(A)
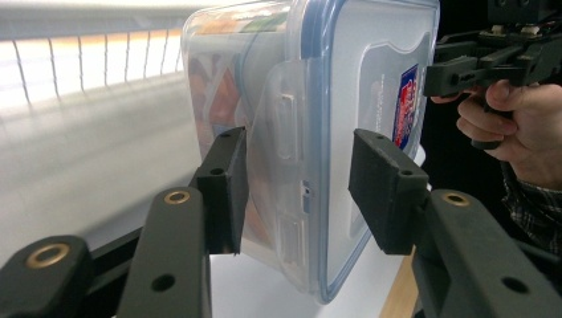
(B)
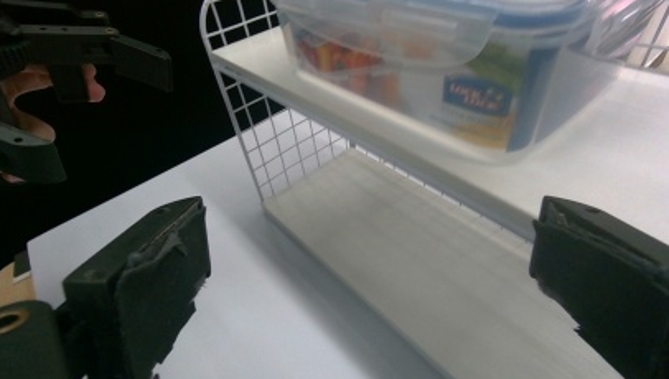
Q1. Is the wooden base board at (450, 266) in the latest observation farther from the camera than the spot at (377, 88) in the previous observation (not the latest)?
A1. Yes.

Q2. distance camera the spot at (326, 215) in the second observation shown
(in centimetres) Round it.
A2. ~41 cm.

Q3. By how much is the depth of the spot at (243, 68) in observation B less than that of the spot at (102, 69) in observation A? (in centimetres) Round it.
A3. 7 cm.

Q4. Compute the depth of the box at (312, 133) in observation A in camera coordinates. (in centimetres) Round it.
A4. ~10 cm.

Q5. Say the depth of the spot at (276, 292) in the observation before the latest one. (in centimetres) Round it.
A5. ~29 cm.

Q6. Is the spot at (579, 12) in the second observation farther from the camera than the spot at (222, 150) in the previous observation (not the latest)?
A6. Yes.

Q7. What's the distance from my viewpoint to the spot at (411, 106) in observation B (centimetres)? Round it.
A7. ~18 cm.

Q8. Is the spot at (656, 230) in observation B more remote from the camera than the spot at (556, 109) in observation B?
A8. No.

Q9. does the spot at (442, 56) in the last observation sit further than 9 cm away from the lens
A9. Yes.

